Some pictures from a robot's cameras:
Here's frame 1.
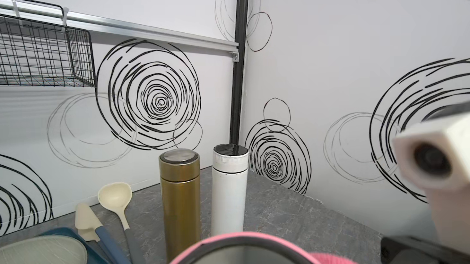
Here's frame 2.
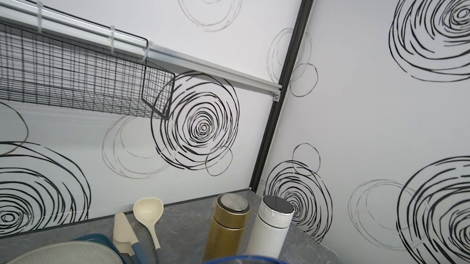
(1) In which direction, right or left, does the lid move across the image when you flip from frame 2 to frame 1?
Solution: left
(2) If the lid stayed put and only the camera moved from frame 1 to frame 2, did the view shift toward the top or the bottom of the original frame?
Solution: the top
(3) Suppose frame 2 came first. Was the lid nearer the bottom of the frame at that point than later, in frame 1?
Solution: yes
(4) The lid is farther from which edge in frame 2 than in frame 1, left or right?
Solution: left
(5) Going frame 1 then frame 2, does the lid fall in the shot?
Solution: yes
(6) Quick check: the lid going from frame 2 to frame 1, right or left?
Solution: left
